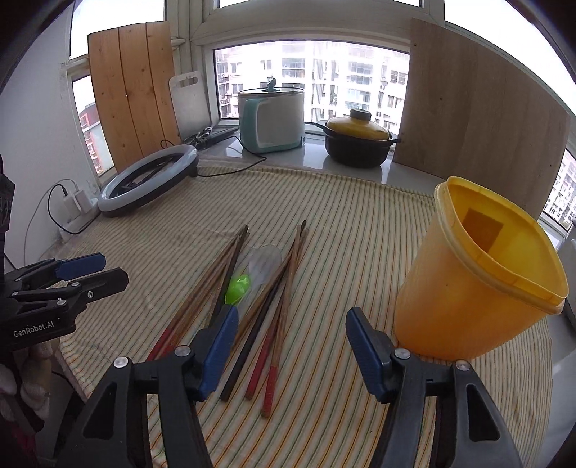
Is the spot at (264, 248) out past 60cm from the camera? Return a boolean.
false

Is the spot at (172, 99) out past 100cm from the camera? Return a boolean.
false

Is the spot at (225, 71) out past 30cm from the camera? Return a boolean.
true

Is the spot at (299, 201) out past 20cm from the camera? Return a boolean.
true

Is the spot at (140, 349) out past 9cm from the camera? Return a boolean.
true

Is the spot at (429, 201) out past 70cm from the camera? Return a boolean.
false

